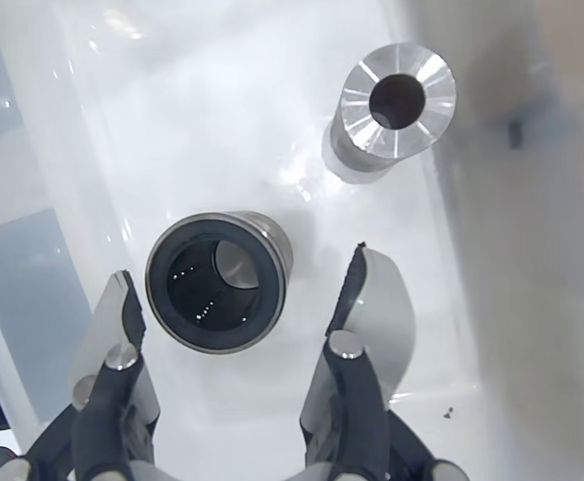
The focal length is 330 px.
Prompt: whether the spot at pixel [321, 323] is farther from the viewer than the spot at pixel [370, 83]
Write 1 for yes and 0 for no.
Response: 1

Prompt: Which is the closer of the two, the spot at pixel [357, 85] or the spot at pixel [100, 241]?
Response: I'd say the spot at pixel [357, 85].

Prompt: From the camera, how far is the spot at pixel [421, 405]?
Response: 0.182 m or so.

